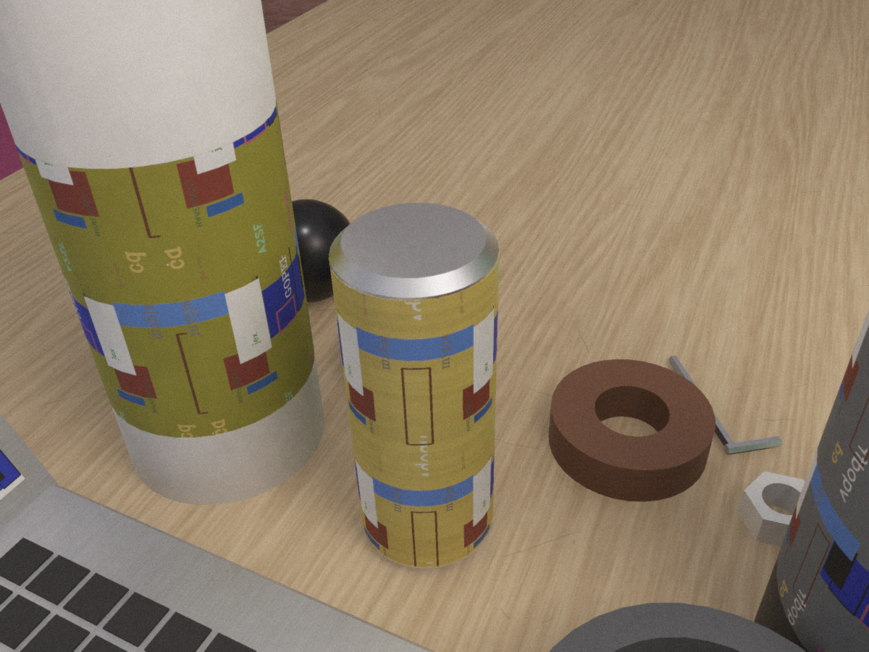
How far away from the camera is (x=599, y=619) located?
238mm

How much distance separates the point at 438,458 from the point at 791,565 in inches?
4.46

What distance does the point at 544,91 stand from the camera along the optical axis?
69.7 cm

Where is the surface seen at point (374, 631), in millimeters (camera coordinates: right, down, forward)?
(-21, 105, 277)

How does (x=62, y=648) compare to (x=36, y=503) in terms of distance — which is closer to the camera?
(x=62, y=648)

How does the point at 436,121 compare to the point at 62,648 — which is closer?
the point at 62,648

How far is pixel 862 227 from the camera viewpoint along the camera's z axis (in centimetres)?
50.4

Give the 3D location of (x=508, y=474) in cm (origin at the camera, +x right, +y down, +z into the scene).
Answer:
(3.2, 6.4, 34.9)

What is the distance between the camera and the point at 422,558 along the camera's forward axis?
0.30 m

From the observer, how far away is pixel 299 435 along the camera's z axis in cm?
34.5

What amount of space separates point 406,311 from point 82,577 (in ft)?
0.55

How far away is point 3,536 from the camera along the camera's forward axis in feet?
1.03

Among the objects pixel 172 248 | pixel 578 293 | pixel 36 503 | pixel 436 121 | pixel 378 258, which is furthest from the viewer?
pixel 436 121

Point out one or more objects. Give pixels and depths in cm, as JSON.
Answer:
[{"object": "can", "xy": [420, 377], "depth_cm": 24.8}, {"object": "hex key", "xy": [722, 432], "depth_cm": 35.9}]

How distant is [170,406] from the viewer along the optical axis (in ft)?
1.00

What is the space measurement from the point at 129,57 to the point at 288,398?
0.489ft

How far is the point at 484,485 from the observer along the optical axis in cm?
29.5

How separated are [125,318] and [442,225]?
118 millimetres
